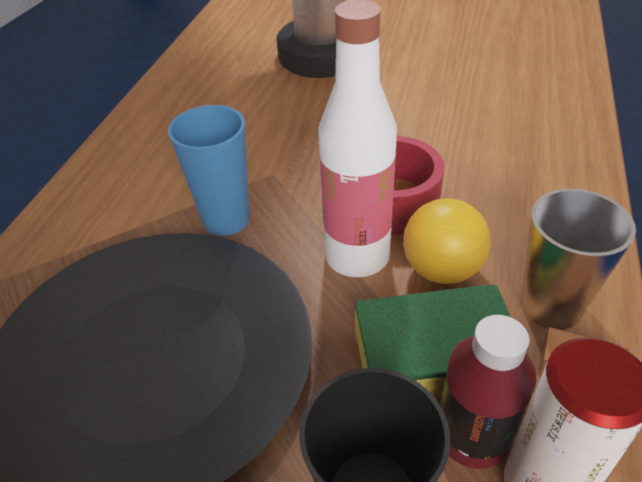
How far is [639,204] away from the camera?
6.341 ft

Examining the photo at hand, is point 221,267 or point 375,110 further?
point 221,267

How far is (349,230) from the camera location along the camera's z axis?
1.617 ft

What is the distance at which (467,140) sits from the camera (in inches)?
26.40

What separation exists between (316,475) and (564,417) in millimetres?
132

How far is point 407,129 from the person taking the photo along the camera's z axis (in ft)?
2.266

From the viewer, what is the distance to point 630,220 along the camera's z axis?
430 millimetres

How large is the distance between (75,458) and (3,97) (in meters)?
2.591

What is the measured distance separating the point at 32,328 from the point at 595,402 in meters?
0.423

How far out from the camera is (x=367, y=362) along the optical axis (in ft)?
1.404

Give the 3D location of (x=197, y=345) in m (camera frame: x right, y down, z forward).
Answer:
(-0.100, 0.084, 0.483)

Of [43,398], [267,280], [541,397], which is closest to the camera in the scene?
[541,397]

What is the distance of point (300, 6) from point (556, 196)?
1.439 feet

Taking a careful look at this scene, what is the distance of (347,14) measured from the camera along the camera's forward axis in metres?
0.387

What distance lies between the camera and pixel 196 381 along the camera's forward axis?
45.9cm

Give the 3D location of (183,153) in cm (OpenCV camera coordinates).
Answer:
(-11.6, -7.4, 50.3)

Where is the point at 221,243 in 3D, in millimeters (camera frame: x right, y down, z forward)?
(-91, 2, 548)

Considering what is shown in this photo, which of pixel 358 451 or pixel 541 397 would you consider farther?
pixel 358 451

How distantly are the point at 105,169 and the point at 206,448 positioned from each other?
1.217 feet

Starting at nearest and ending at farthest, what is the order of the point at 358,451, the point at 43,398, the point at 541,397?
1. the point at 541,397
2. the point at 358,451
3. the point at 43,398

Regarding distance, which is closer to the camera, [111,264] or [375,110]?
[375,110]

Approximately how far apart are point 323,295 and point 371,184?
11.5 cm

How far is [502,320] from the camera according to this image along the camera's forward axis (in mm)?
350
